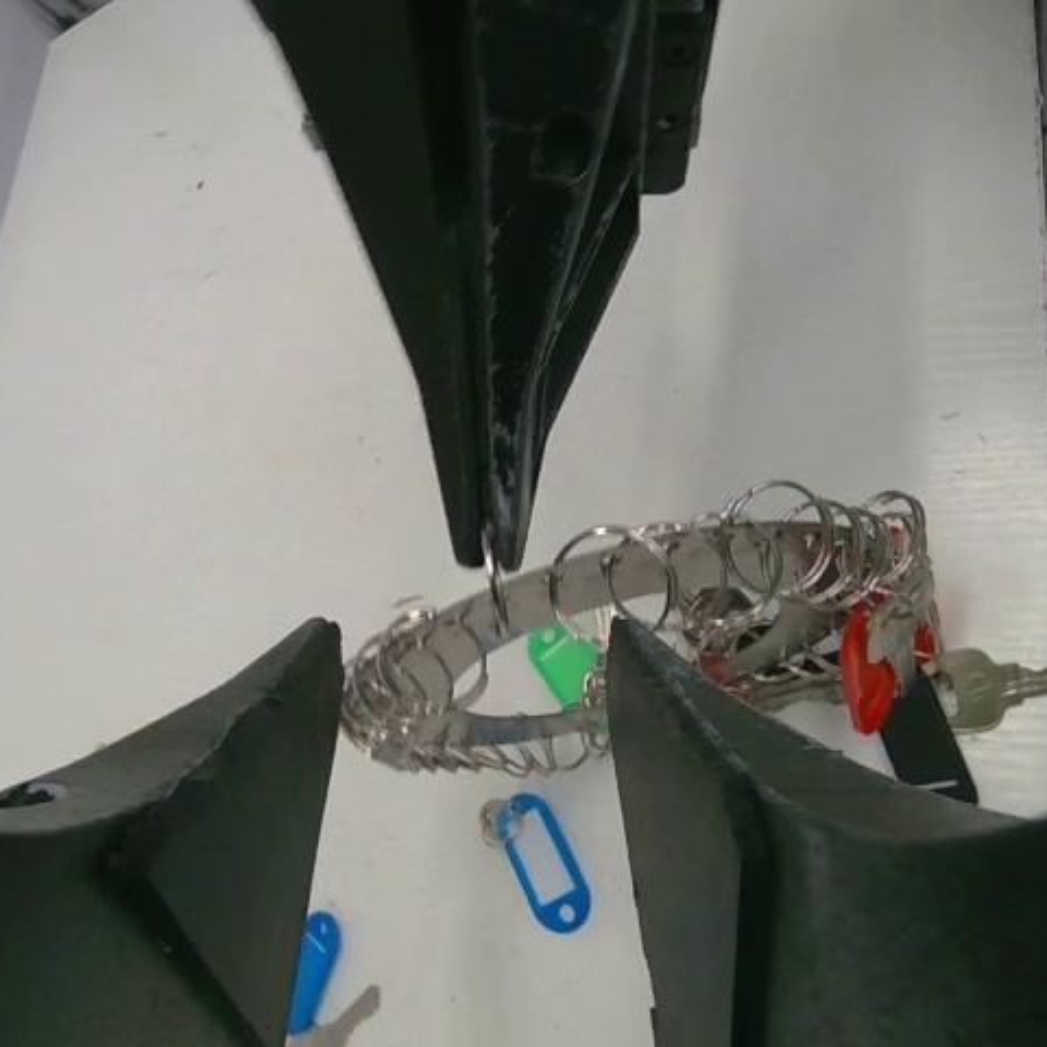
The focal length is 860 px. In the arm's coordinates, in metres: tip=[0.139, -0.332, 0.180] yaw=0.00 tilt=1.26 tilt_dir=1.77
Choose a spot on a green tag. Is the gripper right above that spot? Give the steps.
Green tag: at (559, 655)
Going straight down, the gripper lands at: (745, 724)
Offset right in the image ≈ -0.066 m
Offset up in the image ≈ 0.028 m
Image right, in the arm's axes = (cos(yaw), sin(yaw)) = (cos(0.00), sin(0.00)) = (1.000, 0.000)
Image up, in the arm's axes = (-sin(yaw), cos(yaw)) = (0.000, 1.000)
Move = offset right * image right + offset up * image up = -0.066 * (1.000, 0.000) + 0.028 * (0.000, 1.000) = (-0.066, 0.028) m
Goal = tip + move = (0.139, -0.332) + (-0.066, 0.028) = (0.073, -0.304) m
Distance to move = sqrt((-0.066)^2 + 0.028^2) = 0.072 m
Lined up (within 0.02 m)? 0.072 >= 0.02, so no
